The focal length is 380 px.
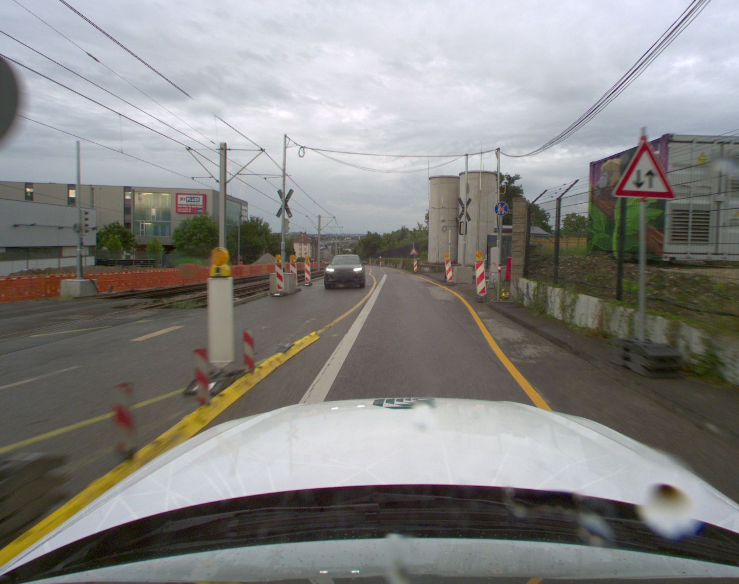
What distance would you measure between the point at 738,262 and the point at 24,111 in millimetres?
13004

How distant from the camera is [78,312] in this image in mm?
11499

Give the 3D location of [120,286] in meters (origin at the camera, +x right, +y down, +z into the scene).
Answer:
(-12.93, -0.39, 21.14)

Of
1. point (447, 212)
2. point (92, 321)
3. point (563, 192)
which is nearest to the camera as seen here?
point (563, 192)

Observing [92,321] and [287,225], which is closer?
[92,321]

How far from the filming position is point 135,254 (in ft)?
227

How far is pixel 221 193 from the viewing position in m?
19.6

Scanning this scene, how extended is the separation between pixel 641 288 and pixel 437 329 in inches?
145

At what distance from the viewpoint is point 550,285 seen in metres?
8.63

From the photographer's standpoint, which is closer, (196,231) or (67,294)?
(67,294)

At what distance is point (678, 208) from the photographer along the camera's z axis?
7255mm

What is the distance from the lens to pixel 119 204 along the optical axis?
79142mm

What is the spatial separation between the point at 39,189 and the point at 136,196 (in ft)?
57.6

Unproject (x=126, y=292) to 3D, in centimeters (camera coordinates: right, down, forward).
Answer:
(-1085, -3, 1818)

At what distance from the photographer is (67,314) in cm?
1124

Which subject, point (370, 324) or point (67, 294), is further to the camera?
point (67, 294)

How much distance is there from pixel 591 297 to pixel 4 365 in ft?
31.2

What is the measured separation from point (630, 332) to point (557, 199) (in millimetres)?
4022

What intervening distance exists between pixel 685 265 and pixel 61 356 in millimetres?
12266

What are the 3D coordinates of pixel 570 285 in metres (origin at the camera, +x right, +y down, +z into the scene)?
(4.58, -0.15, 8.28)

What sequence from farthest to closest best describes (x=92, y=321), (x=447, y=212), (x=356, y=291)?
(x=447, y=212), (x=356, y=291), (x=92, y=321)

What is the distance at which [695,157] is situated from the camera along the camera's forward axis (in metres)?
7.09

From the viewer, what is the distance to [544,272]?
9.65 meters
